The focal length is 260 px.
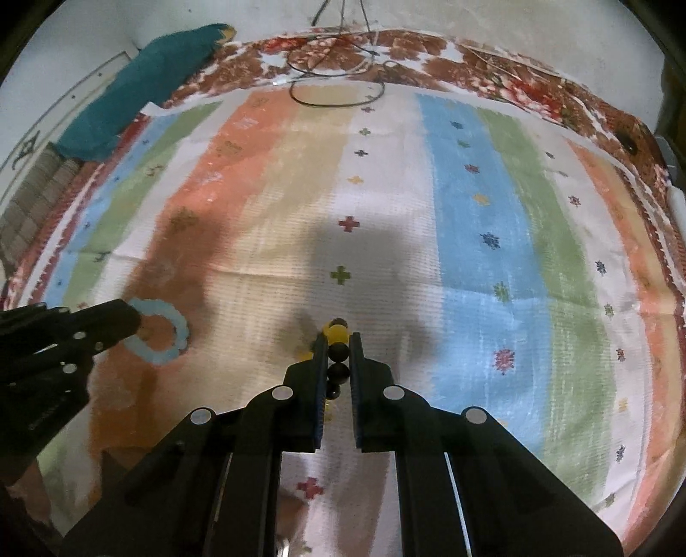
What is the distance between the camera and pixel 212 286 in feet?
0.728

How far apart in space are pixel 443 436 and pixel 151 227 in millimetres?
345

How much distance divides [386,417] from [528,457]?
0.045 metres

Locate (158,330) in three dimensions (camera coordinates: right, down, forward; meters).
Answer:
(-0.172, 0.047, 0.200)

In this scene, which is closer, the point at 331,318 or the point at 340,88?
the point at 331,318

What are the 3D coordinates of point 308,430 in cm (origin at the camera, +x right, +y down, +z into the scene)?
(-1.0, 4.2, 6.5)

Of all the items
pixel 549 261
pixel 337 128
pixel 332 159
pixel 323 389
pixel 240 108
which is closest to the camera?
pixel 323 389

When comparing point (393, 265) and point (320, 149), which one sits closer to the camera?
point (393, 265)

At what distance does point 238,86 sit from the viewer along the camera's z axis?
17.50 inches

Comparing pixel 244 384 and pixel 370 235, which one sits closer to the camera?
pixel 244 384

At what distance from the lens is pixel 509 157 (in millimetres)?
296

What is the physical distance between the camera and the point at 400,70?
0.432m

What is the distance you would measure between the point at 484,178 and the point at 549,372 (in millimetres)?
229

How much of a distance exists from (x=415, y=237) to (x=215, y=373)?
0.685 feet

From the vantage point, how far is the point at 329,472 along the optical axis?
0.149m

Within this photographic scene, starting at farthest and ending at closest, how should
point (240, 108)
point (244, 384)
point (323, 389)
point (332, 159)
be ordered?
point (240, 108) > point (332, 159) > point (244, 384) > point (323, 389)

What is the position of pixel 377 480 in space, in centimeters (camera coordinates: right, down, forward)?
(2.4, 13.8, 14.3)

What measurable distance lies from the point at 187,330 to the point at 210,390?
58mm

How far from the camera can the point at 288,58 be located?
0.473m

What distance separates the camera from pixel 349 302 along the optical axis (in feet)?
0.680

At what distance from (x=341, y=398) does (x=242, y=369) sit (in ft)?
0.261

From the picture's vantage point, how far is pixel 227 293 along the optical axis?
21.8cm

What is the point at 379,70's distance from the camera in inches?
17.13
